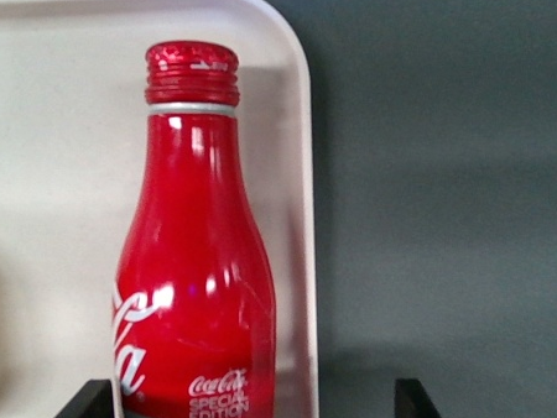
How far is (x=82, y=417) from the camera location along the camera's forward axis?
0.117m

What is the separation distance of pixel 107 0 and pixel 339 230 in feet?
0.393

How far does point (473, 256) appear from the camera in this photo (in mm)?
182

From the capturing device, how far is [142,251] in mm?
135

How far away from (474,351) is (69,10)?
20.1cm

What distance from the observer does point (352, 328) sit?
18.6cm

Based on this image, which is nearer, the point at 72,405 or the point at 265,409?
the point at 72,405

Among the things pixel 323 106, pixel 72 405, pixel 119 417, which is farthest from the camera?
pixel 323 106

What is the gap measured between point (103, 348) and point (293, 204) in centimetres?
9.6

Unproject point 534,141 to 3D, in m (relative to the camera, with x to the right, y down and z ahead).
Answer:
(0.095, -0.025, 0.177)

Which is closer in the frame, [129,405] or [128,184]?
[129,405]

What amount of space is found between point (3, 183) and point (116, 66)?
6.4 centimetres

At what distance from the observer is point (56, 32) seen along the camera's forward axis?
180 millimetres

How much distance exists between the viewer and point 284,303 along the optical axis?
0.600 ft

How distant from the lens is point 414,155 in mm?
180

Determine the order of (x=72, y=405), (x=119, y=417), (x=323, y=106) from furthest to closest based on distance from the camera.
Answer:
(x=323, y=106) → (x=119, y=417) → (x=72, y=405)

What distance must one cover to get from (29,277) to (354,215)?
5.15 inches

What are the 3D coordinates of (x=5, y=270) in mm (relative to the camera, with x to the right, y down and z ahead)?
(-109, 24, 188)

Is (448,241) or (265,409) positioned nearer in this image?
(265,409)

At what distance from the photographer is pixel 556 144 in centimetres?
17.7

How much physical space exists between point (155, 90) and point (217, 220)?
0.041 m

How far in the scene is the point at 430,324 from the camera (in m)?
0.184

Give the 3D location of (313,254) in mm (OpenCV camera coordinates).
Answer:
(13, 17, 175)
